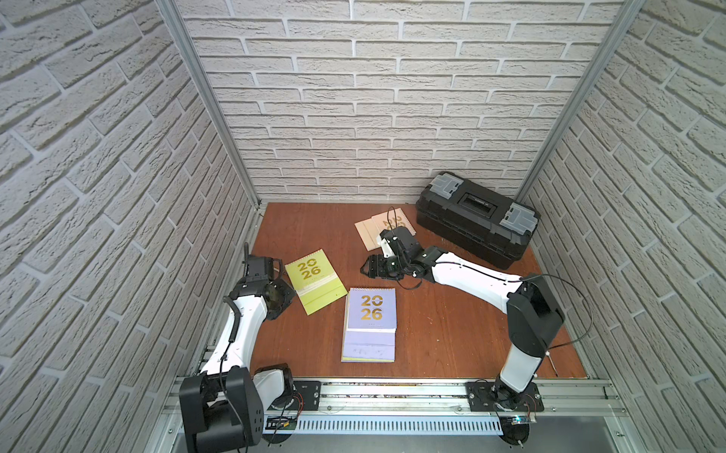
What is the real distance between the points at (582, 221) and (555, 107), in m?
0.400
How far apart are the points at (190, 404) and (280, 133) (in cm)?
87.6
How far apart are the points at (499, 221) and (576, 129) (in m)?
0.400
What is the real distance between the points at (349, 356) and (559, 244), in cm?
83.4
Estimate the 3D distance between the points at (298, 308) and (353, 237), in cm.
35.6
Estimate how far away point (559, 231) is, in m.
0.998
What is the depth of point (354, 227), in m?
1.138
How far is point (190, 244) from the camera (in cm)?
82.7
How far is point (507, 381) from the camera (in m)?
0.641
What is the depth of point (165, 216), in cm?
72.2
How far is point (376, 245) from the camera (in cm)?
108.8
